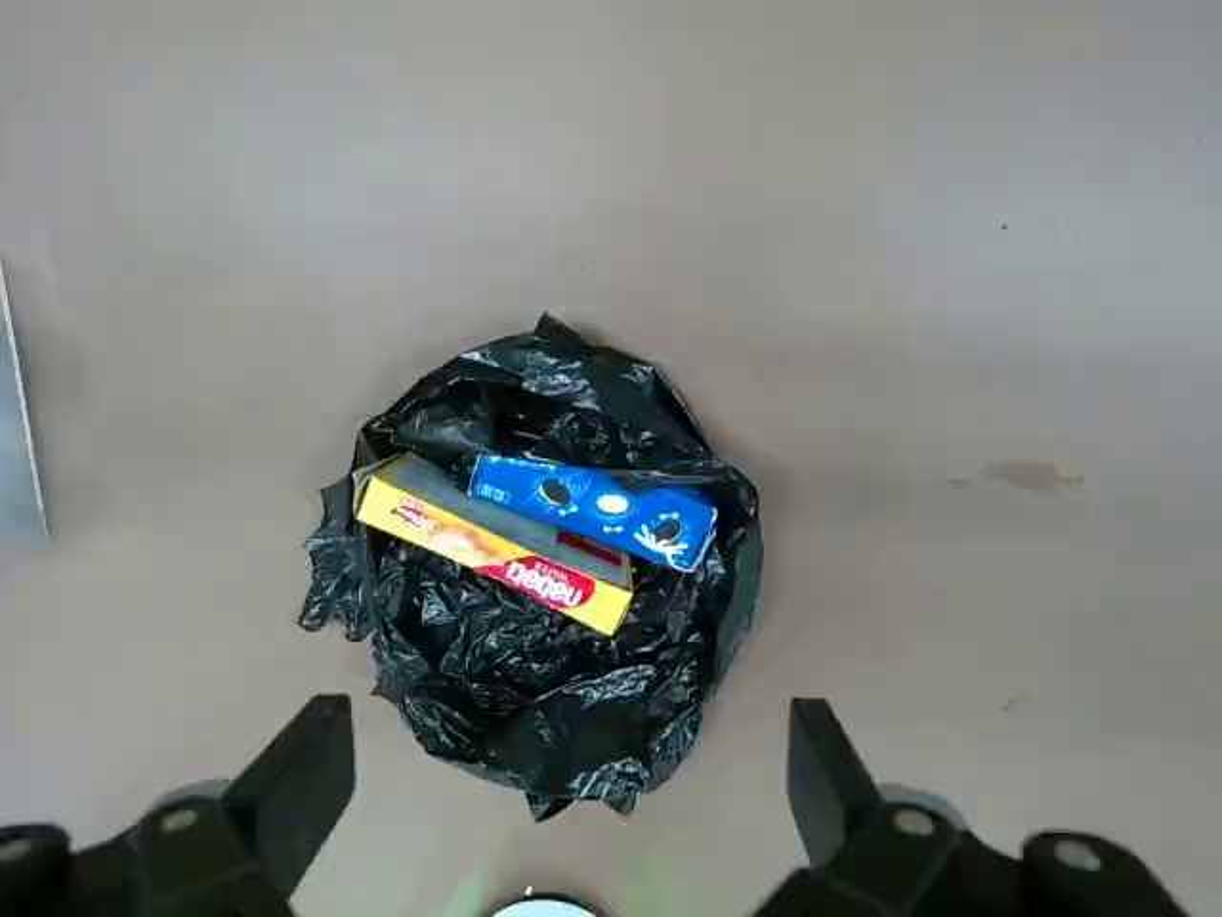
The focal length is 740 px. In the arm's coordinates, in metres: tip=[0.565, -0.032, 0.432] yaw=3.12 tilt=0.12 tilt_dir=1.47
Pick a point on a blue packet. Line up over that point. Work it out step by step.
Blue packet: pixel (663, 524)
Where the gripper would land: (615, 419)
Error right in the picture ~ 0.034 m
Error up in the picture ~ -0.080 m
Picture right, in the arm's axes = (cos(yaw), sin(yaw)) = (cos(3.12), sin(3.12)) = (-1.000, 0.022)
Picture up, in the arm's axes = (-sin(yaw), cos(yaw)) = (-0.022, -1.000)
Move = error right * picture right + error up * picture up = 0.034 * (-1.000, 0.022) + (-0.080) * (-0.022, -1.000) = (-0.032, 0.081) m
New position = tip + move = (0.565, -0.032) + (-0.032, 0.081) = (0.533, 0.049) m
Length of the move = sqrt((-0.032)**2 + 0.081**2) = 0.087 m
Lined up before the move (within 0.02 m)? 0.087 >= 0.02, so no
